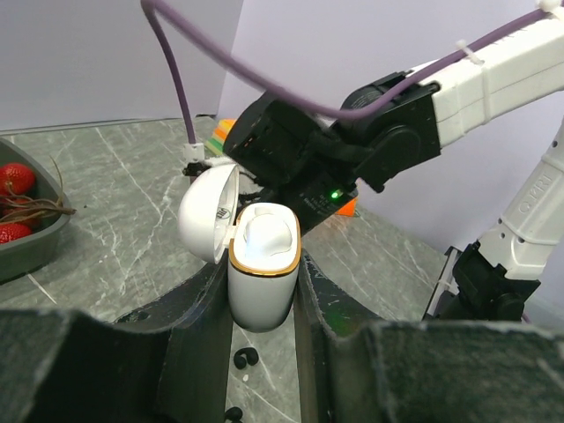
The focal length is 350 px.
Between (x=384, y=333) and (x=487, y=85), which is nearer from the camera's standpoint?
(x=384, y=333)

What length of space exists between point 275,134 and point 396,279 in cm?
42.0

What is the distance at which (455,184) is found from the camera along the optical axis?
71.0 cm

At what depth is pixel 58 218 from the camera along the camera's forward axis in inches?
15.04

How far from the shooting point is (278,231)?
12.0 centimetres

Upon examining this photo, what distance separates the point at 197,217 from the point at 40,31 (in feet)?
2.15

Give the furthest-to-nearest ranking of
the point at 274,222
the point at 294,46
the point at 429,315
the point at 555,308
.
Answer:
the point at 294,46 > the point at 555,308 > the point at 429,315 > the point at 274,222

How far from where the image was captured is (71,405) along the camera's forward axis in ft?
0.12

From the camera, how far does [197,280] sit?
0.10 m

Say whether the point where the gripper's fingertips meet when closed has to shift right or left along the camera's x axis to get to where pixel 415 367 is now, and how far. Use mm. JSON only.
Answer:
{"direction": "right", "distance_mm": 18}

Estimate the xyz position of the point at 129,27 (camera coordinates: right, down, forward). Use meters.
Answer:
(-0.303, -0.372, 0.682)

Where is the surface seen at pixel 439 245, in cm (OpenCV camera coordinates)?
(35.3, 7.1, 76.6)

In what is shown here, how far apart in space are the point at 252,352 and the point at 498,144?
0.59 m

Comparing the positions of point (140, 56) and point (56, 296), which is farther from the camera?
point (140, 56)

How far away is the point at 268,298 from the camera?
115 millimetres

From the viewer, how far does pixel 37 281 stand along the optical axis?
14.68 inches

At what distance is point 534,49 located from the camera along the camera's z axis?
0.837 feet

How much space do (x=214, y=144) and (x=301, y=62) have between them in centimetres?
28.8

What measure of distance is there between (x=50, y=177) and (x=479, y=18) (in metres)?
0.73

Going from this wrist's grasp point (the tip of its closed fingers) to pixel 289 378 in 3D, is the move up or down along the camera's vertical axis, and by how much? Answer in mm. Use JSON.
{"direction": "down", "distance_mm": 161}

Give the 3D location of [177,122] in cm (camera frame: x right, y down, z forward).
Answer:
(-25.7, -22.8, 85.6)

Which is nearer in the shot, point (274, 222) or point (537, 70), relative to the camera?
point (274, 222)

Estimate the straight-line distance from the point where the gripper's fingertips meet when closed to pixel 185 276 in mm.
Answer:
326

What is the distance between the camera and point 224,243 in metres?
0.13

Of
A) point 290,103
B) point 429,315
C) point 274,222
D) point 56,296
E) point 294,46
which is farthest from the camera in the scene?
point 294,46

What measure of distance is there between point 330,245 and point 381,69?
39.7 centimetres

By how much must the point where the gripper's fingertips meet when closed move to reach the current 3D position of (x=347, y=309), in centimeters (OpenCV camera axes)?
(2.2, 0.5, -6.6)
